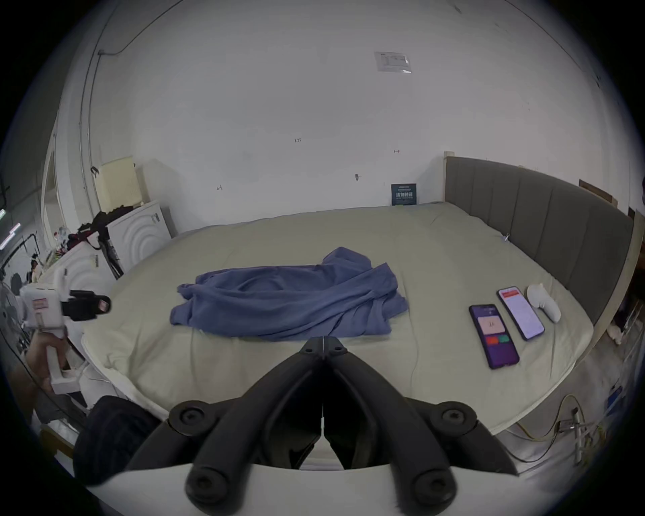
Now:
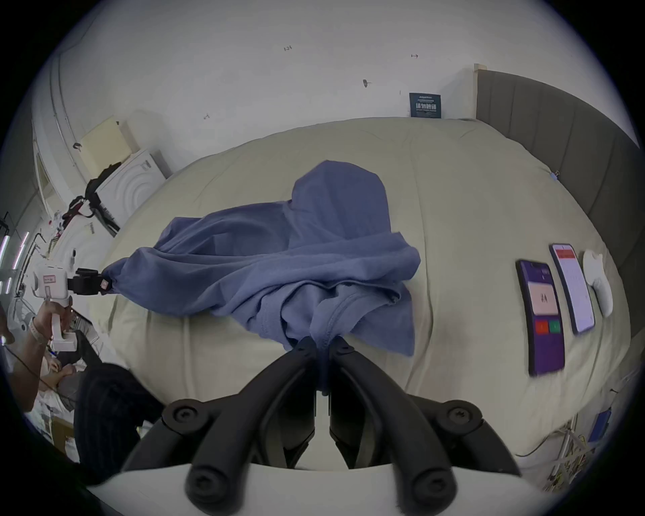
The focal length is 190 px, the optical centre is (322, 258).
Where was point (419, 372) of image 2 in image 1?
[415, 373]
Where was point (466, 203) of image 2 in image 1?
[433, 276]
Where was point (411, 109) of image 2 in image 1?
[392, 198]
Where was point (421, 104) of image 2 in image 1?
[401, 193]
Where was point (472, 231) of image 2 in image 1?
[437, 293]
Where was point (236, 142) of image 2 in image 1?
[243, 217]
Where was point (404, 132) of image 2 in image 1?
[388, 223]
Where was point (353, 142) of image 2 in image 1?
[351, 233]
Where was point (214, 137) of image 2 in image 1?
[223, 209]
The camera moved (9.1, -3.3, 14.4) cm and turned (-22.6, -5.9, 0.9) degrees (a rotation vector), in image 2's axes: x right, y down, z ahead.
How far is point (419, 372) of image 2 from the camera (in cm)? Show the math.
Match in image 1: (415, 373)
Lens distortion: too large to triangulate
Depth ≈ 15.0 cm
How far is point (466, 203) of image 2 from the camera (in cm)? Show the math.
Match in image 1: (433, 276)
Lens distortion: too large to triangulate
Depth ≈ 26.0 cm
